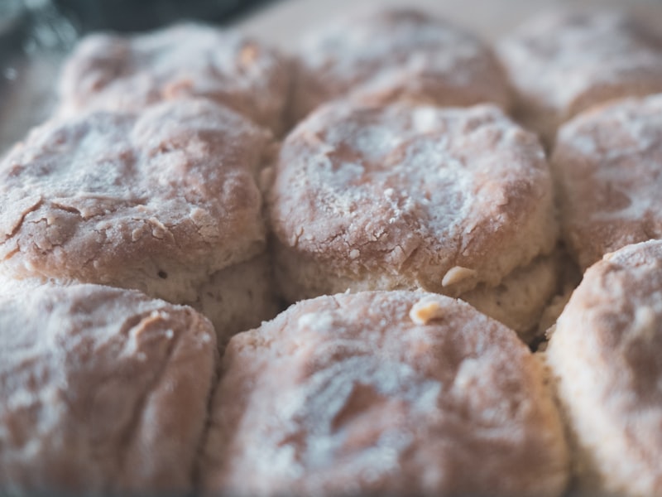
Could you tell me how long the scone @ (417, 208) is in the real world? In inches, please. Reply in plain English.
=> I make the scone @ (417, 208) about 2.6 inches.
distance camera the scone @ (417, 208)
In inches, please. Reply in plain English.
=> Roughly 7.8 inches.
